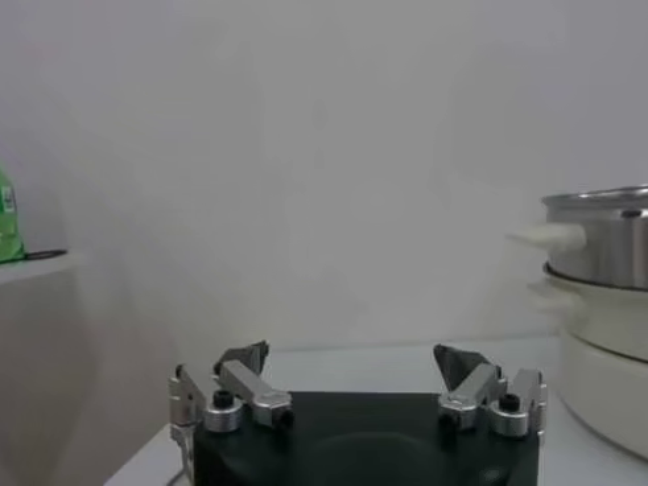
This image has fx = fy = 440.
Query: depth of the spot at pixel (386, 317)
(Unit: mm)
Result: 699 mm.
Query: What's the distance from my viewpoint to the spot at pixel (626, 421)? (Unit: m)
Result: 0.350 m.
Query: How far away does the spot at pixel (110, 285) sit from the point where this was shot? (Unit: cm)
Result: 78.8 cm.
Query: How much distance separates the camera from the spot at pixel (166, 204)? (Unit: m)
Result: 0.745 m.
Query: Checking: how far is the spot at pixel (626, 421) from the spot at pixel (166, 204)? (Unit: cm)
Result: 68.6 cm.
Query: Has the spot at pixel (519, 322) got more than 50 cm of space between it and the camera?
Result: Yes.
